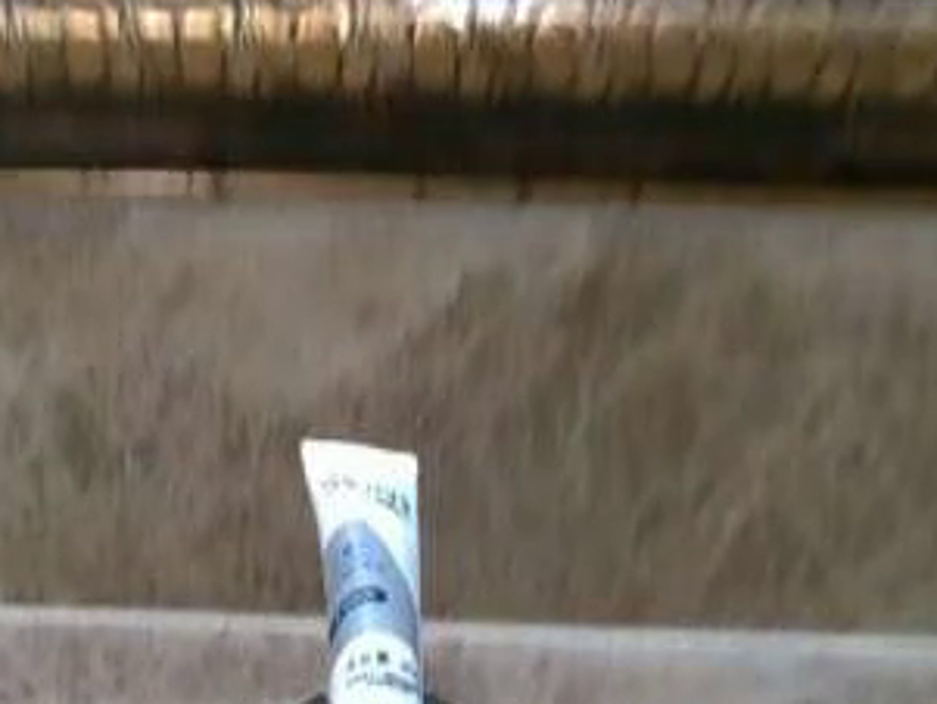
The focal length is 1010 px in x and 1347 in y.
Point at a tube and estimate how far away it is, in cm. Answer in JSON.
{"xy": [362, 490], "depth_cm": 25.9}
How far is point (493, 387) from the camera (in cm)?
37.3
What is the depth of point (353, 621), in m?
0.221
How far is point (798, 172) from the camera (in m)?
0.349
